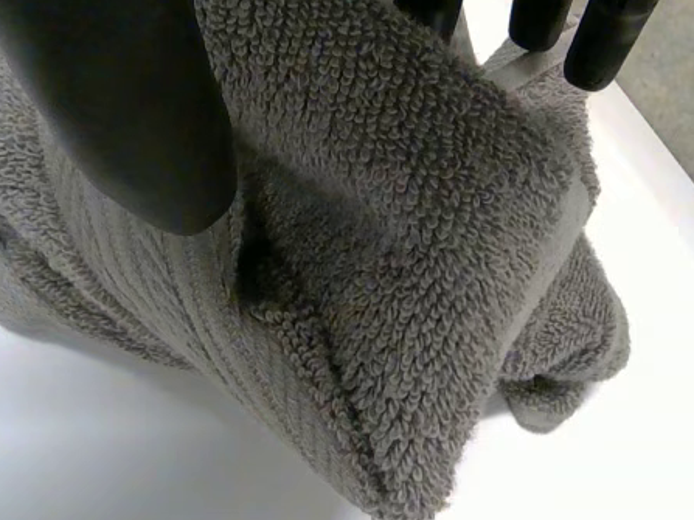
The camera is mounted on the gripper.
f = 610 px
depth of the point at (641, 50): 72.2 centimeters
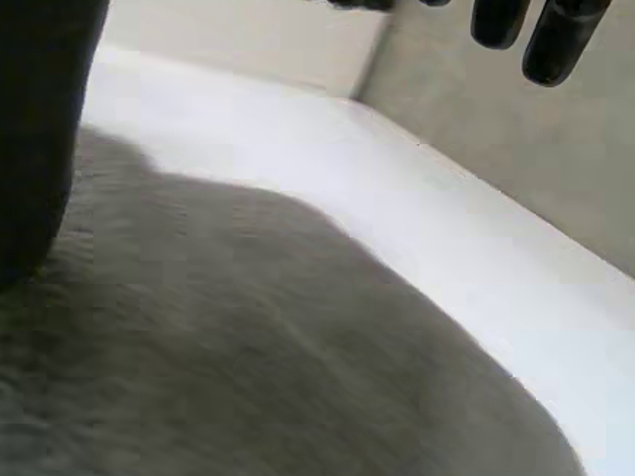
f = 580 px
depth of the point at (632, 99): 64.1 centimeters
